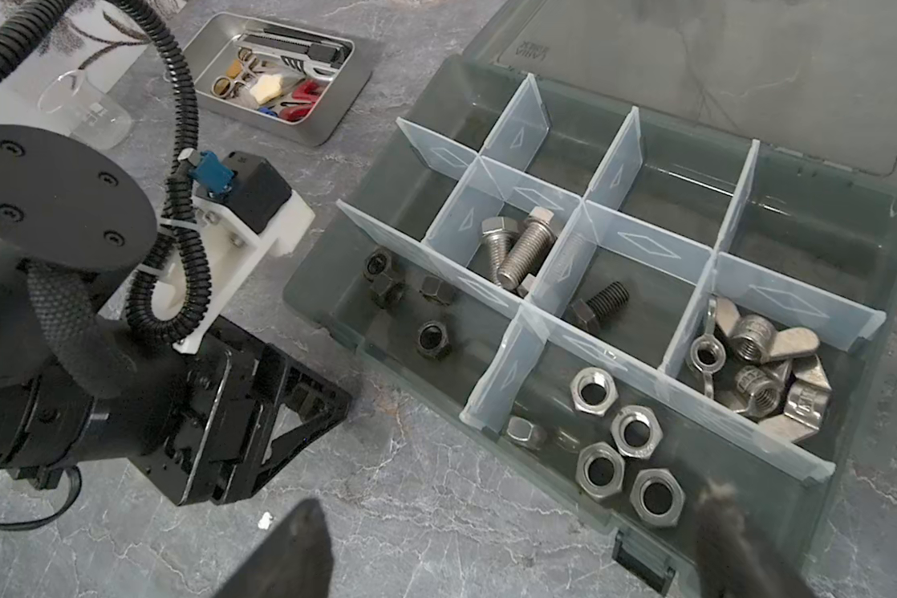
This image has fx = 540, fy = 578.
If the left and right halves of the photo were swapped, would the part of the dark grey organizer box at <658, 13> end up in the left half?
Answer: Yes
As a diptych made by cutting this image in two, which panel omits the part of the dark grey organizer box at <658, 13>, right or left?
Answer: Left
